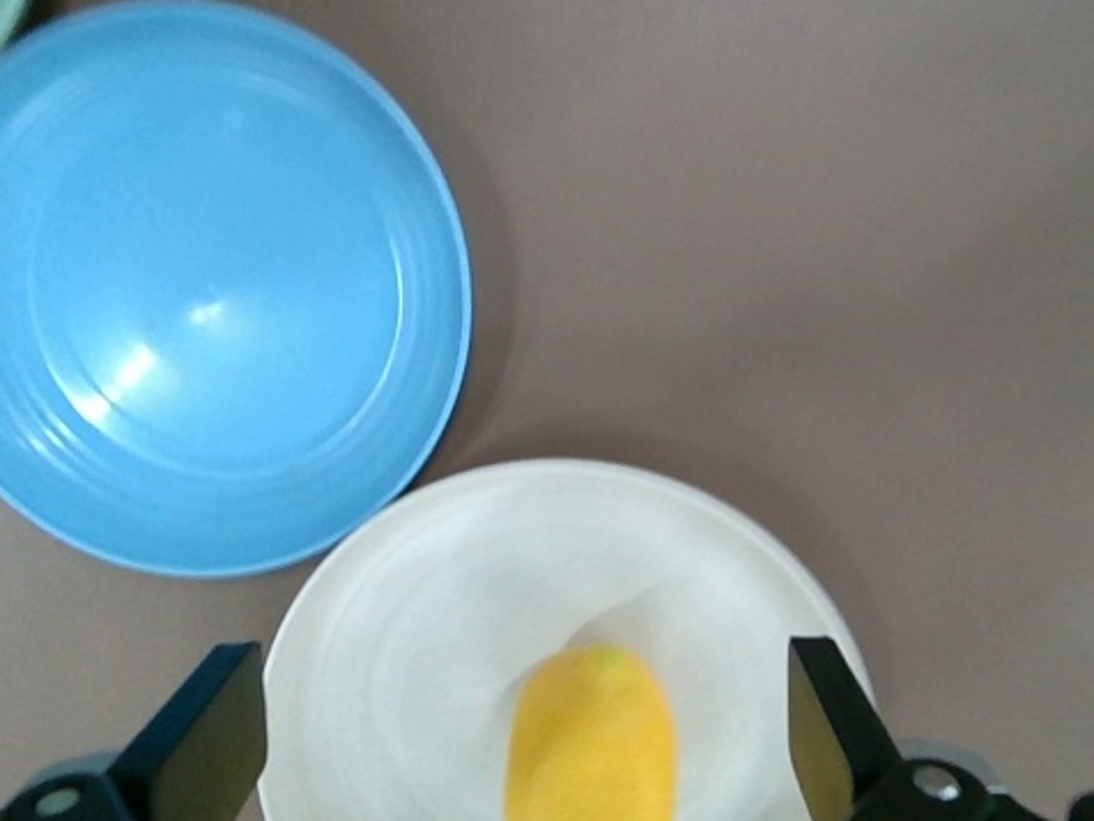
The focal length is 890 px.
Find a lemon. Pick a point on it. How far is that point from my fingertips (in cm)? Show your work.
Where the fingertips would meet: pixel (526, 654), depth ≈ 16.4 cm
Lemon: pixel (591, 750), depth ≈ 27.9 cm
Ahead = object depth − fingertip depth = 27.9 − 16.4 = 11.5 cm
Right of the fingertips ≈ 1.3 cm
Down from the fingertips ≈ 7.3 cm
Total distance = √(ahead² + right² + down²) = √(11.5² + 1.3² + 7.3²) = 13.7 cm
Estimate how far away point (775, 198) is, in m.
0.320
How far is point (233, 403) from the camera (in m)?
0.324
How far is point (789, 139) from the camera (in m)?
0.317
